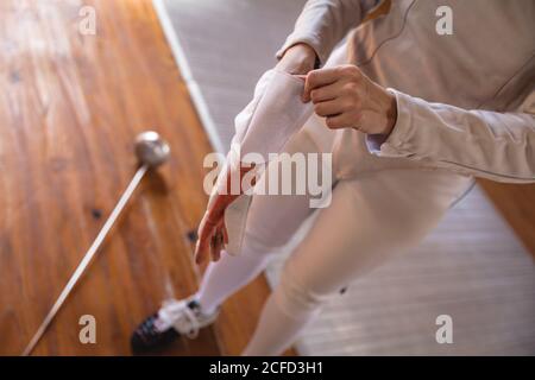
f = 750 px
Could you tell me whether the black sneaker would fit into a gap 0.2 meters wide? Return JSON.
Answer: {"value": true}
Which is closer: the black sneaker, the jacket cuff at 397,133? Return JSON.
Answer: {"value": "jacket cuff"}
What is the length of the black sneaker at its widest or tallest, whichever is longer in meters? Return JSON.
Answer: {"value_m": 0.24}
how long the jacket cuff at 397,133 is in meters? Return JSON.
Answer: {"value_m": 0.10}
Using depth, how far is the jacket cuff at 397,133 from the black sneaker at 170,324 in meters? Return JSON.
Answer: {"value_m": 0.95}
